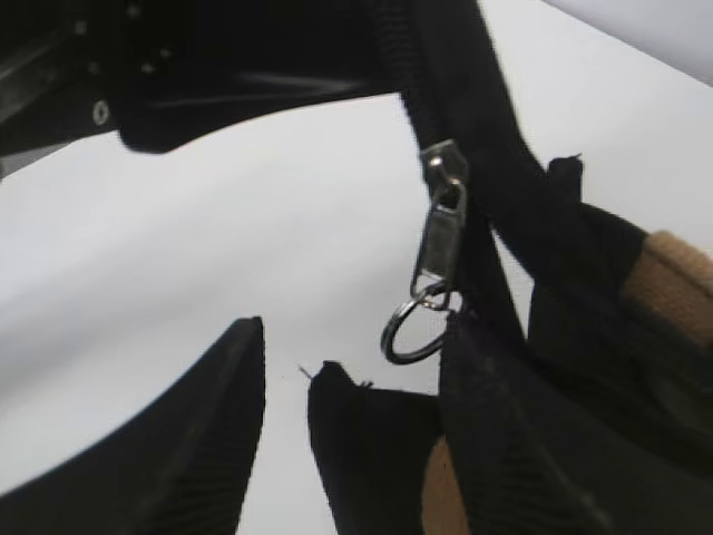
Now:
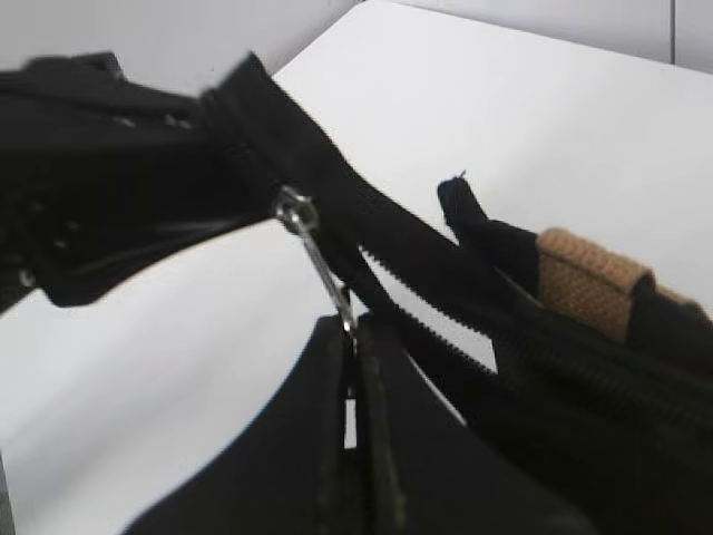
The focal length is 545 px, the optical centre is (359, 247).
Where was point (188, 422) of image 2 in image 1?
[189, 333]
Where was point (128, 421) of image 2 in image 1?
[129, 318]
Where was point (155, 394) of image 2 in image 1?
[160, 298]
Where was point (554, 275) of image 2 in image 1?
[648, 275]
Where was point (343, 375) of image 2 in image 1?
on the gripper
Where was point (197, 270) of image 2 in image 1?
[225, 189]
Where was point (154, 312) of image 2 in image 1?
[173, 219]
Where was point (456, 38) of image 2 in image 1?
[537, 22]
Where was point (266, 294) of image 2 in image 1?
[291, 230]
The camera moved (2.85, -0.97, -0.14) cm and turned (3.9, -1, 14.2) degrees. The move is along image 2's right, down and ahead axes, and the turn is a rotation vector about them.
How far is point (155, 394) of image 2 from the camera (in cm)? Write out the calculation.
Same point in image 1: (160, 298)
Lens distortion: small
Without the rotation = (160, 298) rotated by (-3.9, 1, -14.2) degrees = (192, 382)
Shift in x = 192 - 155 = 37 px
Pixels from centre = 192 - 359 = -167 px
Depth = (focal length × move right - pixels from centre × move ahead) / shift = (545 × 2.85 - (-167) × (-0.14)) / 37 = (1553.25 - 23.38) / 37 = 1529.87 / 37 = 41.3 cm
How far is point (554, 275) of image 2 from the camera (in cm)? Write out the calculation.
Same point in image 1: (648, 275)
Lens distortion: small
Without the rotation = (648, 275) rotated by (-3.9, 1, -14.2) degrees = (663, 238)
Shift in x = 663 - 554 = 109 px
Pixels from centre = 663 - 359 = 304 px
Depth = (focal length × move right - pixels from centre × move ahead) / shift = (545 × 2.85 - 304 × (-0.14)) / 109 = (1553.25 - (-42.56)) / 109 = 1595.81 / 109 = 14.6 cm
